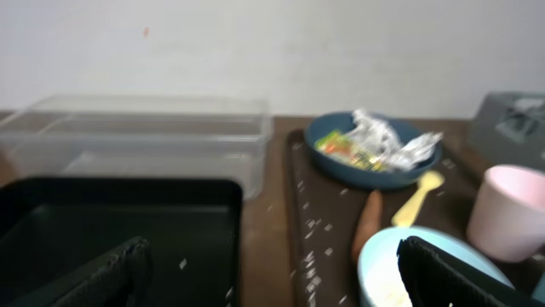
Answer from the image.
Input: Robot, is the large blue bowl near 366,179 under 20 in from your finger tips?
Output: yes
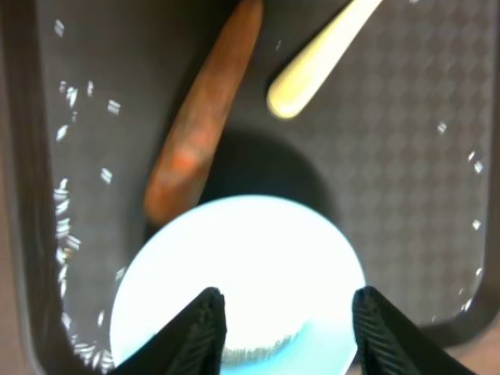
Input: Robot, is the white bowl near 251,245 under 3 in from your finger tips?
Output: no
